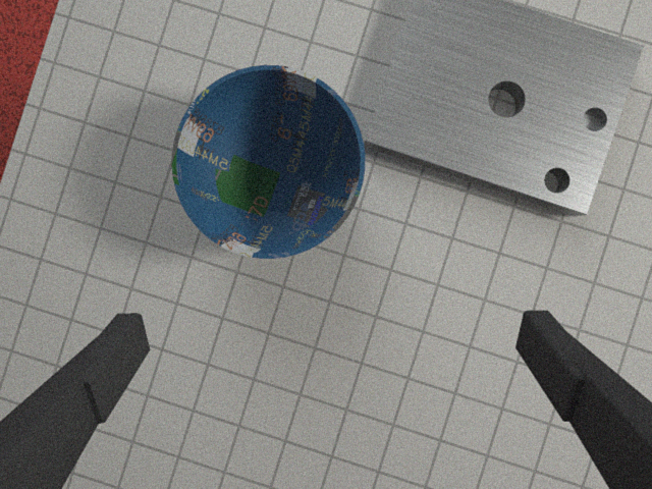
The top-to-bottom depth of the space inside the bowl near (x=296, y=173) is 60 mm.
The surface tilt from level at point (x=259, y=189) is 0°.
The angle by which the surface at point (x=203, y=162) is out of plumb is 28°.
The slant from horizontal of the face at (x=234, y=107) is 65°.
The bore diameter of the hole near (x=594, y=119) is 19 mm.
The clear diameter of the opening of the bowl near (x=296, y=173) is 123 mm.
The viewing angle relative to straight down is 1°.
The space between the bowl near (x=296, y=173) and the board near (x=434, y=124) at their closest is 20 mm.
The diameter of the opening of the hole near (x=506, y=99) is 29 mm.
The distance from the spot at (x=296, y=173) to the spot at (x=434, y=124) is 115 mm.
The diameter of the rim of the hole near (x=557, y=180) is 20 mm.
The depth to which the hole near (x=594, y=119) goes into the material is 7 mm.
